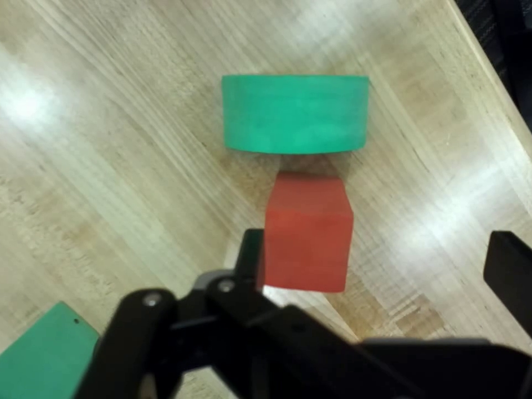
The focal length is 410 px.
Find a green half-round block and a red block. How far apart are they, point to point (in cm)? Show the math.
Green half-round block: pixel (294, 114), depth ~ 19.5 cm
Red block: pixel (309, 212), depth ~ 16.8 cm
Gap in the image plane ~ 4.7 cm
Depth gap = 19.5 - 16.8 = 2.7 cm
Straight-line distance = sqrt(gap in the image plane**2 + depth gap**2) = sqrt(4.7**2 + 2.7**2) = 5.4 cm
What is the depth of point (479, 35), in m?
1.143
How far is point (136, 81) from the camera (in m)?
0.231
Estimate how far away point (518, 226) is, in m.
0.249
